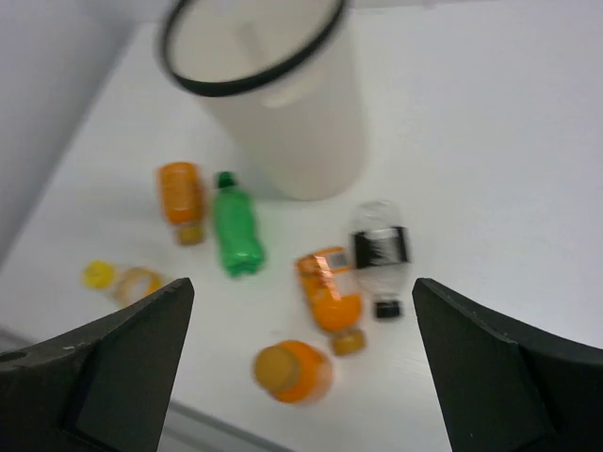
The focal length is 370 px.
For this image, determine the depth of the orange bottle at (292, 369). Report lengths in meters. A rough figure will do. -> Roughly 0.33 m.
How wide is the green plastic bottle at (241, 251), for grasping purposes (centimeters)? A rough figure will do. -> Maybe 6 cm.
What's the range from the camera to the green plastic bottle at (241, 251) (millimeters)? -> Maybe 474 mm.
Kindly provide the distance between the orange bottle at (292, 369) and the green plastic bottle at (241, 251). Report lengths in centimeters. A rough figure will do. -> It's about 19 cm.
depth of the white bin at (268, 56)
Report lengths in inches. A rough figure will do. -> 19 in from the camera.
